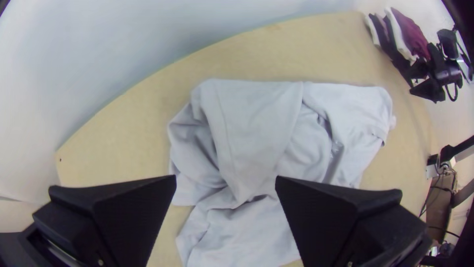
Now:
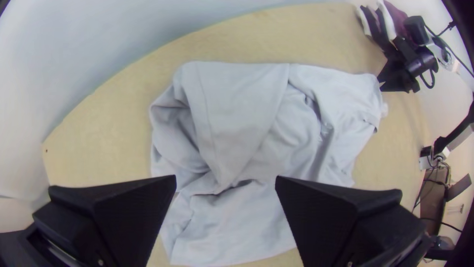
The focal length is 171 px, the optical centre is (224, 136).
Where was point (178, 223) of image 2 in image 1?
[194, 234]
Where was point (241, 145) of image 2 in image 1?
[258, 165]
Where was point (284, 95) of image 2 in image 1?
[299, 116]
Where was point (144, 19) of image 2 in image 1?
[159, 33]
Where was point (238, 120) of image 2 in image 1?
[256, 142]
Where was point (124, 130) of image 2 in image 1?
[142, 145]
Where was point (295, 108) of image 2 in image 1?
[308, 128]
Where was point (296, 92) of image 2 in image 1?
[310, 112]
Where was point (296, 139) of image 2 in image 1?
[308, 158]
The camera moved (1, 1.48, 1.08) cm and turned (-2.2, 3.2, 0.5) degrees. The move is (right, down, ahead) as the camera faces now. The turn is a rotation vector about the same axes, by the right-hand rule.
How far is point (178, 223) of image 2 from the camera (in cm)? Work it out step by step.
Same point in image 1: (194, 234)
Lens distortion: too large to triangulate
Estimated depth ≈ 21.8 cm
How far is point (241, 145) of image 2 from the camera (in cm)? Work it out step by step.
Same point in image 1: (258, 165)
Lens distortion: small
With the camera's turn undone = (258, 165) rotated by (2.2, -3.2, -0.5) degrees = (248, 158)
Parallax in y = 158 - 145 = 13 px
Pixels from centre = 158 - 136 = 22 px
Depth = (focal length × move down - pixels from centre × move ahead) / parallax = (171 × 1.48 - 22 × 1.08) / 13 = (253.08 - 23.76) / 13 = 229.32 / 13 = 17.6 cm
